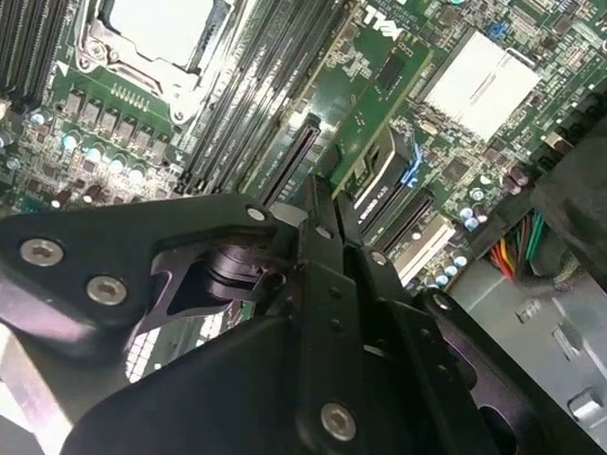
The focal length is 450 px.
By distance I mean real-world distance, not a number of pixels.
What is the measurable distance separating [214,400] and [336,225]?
8.6 cm

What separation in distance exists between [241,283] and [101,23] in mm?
177

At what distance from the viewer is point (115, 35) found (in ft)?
0.729

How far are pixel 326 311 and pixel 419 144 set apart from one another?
7.48 inches

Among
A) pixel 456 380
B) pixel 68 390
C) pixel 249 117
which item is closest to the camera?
pixel 68 390

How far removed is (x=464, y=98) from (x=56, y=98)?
0.223m

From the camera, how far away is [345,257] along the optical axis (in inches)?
5.49

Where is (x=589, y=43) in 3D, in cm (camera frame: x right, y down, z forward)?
(14.5, -9.3, 22.7)

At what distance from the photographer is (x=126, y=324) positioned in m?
0.071

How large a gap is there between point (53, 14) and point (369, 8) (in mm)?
160

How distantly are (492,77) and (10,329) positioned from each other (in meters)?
0.231

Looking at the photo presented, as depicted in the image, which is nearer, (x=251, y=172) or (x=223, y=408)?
(x=223, y=408)

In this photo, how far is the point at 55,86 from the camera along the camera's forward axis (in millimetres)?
243

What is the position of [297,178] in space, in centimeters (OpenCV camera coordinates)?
(-0.3, -3.0, 27.0)

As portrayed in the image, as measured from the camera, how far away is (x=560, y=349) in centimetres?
21.6

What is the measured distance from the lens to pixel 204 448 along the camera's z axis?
60 mm

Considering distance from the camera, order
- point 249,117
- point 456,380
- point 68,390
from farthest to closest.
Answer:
point 249,117, point 456,380, point 68,390

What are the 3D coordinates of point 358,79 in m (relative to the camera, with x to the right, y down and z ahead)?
(0.029, -0.079, 0.239)

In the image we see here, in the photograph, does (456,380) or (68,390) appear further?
(456,380)

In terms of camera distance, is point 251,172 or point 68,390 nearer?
point 68,390

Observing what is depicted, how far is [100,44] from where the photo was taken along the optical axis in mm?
226

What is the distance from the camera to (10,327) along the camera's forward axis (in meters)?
0.069

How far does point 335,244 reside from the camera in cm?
13.2
